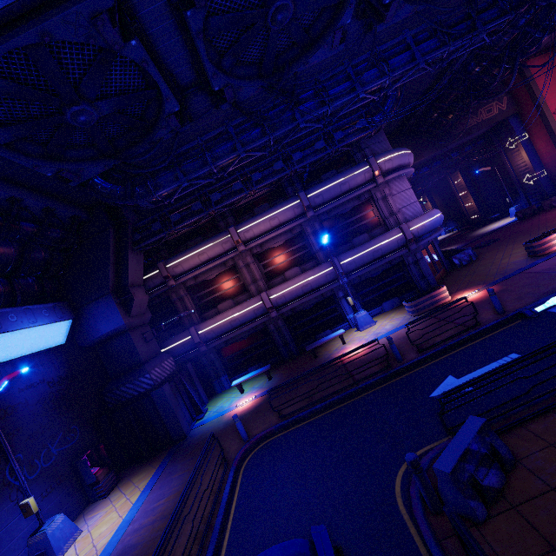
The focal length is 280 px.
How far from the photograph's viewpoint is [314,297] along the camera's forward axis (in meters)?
18.7

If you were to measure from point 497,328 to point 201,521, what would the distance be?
11646 mm

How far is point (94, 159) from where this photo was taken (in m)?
9.89

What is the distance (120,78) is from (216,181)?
10631 mm

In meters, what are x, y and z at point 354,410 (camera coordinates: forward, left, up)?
(9.65, -2.64, -4.60)

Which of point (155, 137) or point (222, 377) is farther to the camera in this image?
point (222, 377)

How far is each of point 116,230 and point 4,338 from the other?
21.9 ft

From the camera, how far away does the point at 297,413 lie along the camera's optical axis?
35.6 feet

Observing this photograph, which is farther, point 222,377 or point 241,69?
point 222,377

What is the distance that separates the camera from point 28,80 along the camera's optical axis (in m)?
6.74

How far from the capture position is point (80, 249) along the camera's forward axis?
47.3 ft

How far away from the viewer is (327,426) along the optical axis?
946cm

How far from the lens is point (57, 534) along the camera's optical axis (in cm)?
932

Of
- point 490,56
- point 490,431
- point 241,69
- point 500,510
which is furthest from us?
point 490,56

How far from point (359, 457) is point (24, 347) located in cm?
1396

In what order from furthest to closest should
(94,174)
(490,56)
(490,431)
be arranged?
1. (490,56)
2. (94,174)
3. (490,431)

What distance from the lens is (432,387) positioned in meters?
8.82

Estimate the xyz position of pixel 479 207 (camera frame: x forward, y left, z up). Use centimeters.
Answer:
(3469, -2509, 883)

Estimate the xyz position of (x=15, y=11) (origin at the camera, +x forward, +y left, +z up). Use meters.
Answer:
(5.25, 4.96, 5.02)

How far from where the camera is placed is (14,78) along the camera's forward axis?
21.6 ft

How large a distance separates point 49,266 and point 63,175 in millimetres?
6147

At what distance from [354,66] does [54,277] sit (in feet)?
56.3

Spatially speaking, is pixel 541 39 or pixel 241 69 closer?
pixel 241 69
